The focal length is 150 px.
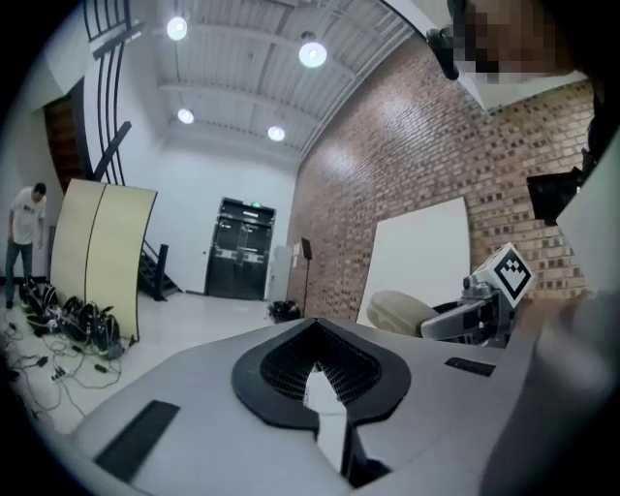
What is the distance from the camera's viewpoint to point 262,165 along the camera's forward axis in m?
4.937

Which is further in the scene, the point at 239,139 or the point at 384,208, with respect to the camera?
the point at 239,139

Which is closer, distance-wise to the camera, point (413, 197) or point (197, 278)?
point (413, 197)

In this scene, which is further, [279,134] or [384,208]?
[279,134]

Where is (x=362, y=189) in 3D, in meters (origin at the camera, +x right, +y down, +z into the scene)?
(0.734, -0.847, 1.981)

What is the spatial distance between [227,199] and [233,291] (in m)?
3.048

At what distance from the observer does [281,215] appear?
5.194 meters

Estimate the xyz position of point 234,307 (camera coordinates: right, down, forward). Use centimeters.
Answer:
(-205.3, 159.9, 347.0)

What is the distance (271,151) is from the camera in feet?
16.749

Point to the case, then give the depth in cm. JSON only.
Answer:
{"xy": [397, 312], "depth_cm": 17.8}

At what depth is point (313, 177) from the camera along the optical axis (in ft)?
12.622

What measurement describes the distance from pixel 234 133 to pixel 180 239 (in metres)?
4.407

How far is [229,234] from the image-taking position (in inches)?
173.48

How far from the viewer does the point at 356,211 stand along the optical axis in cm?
204.3

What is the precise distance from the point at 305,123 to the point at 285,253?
4499mm

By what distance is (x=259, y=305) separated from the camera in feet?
13.285

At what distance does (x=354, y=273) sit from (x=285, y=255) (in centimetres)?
268.2

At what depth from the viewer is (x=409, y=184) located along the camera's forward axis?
1.308 m
